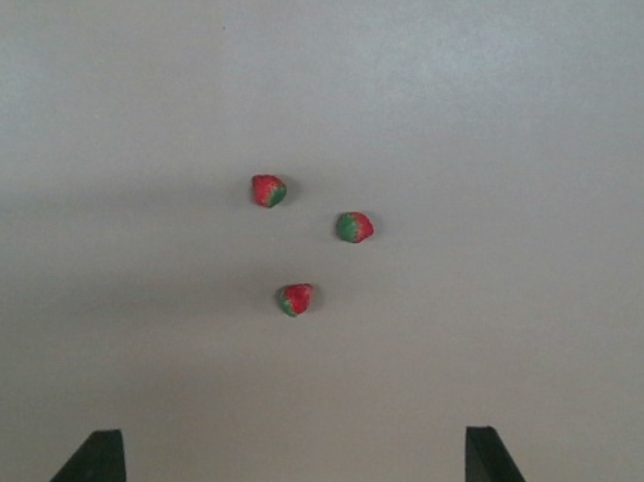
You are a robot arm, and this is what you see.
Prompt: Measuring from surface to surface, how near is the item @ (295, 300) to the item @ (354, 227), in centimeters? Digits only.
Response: 6.2

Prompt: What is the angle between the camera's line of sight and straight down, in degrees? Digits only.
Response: 14

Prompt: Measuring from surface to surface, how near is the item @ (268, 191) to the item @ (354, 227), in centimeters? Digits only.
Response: 6.0

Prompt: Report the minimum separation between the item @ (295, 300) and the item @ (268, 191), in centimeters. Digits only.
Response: 8.6

